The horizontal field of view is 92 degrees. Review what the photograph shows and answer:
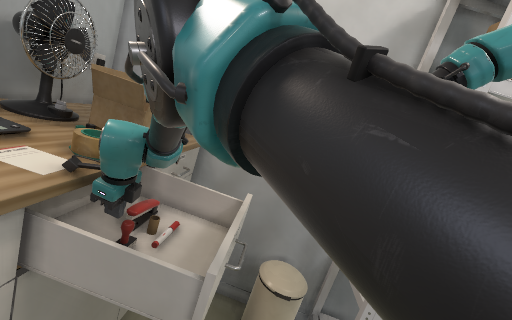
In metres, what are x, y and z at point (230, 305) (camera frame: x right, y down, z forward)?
(-0.145, 0.830, 1.425)

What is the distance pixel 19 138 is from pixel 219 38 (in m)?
0.76

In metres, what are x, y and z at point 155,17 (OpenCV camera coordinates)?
(-0.056, -0.080, 0.140)

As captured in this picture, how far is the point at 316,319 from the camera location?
134.6 centimetres

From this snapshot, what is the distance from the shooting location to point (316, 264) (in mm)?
1381

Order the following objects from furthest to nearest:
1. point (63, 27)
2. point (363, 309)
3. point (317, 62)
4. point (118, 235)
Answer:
1. point (363, 309)
2. point (63, 27)
3. point (118, 235)
4. point (317, 62)

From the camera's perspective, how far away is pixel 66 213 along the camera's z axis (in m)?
0.67

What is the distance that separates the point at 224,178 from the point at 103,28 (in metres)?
0.94

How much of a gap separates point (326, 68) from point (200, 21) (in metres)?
0.07

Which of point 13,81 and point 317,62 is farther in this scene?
point 13,81

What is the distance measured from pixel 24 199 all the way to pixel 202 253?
409mm

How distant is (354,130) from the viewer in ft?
0.23

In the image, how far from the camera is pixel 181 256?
64.9cm

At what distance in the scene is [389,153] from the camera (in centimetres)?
6.3

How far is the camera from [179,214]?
84.9 centimetres

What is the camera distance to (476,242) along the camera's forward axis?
4.7 centimetres

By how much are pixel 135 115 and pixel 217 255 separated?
536 millimetres

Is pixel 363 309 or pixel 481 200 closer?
pixel 481 200

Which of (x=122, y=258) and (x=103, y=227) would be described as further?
(x=103, y=227)

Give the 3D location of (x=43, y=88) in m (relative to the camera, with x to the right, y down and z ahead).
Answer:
(-0.711, -0.239, 0.835)

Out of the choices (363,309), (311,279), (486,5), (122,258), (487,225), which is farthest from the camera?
(311,279)

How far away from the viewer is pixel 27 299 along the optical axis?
20.44 inches

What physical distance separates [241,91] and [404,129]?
2.46 inches
